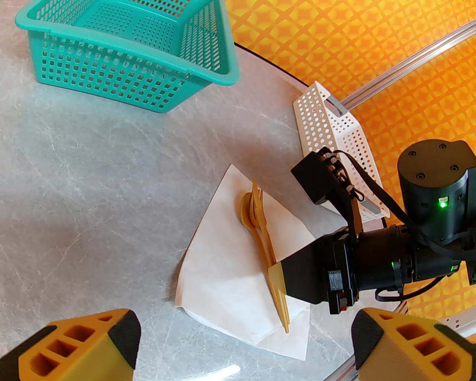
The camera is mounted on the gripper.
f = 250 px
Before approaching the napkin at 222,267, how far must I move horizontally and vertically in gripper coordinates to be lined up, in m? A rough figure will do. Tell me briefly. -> Go 0.01 m left and 0.10 m down.
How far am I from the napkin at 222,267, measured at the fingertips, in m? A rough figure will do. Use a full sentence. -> Measured at the fingertips, my distance to the napkin at 222,267 is 0.18 m.
